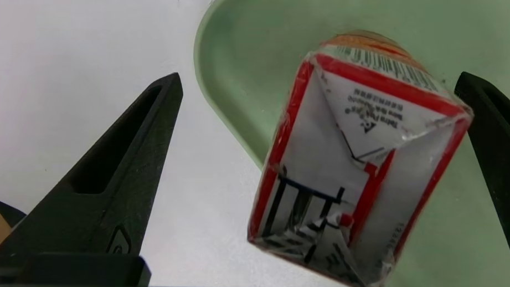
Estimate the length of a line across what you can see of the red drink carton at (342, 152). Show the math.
Actual span ≈ 3.3 cm
Opposite edges: (280, 120), (428, 198)
Span in pixels = √((428 - 280)² + (198 - 120)²) = 167 px
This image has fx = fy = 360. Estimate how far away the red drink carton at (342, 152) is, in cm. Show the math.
Distance from the camera = focal length · actual span / span in pixels = 360 · 3.3 / 167 = 7.1 cm
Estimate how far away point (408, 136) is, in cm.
6.8
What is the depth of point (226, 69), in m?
0.171
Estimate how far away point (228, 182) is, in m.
0.182
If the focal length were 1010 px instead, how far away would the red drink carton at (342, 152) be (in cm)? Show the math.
Distance from the camera = focal length · actual span / span in pixels = 1010 · 3.3 / 167 = 20.0 cm
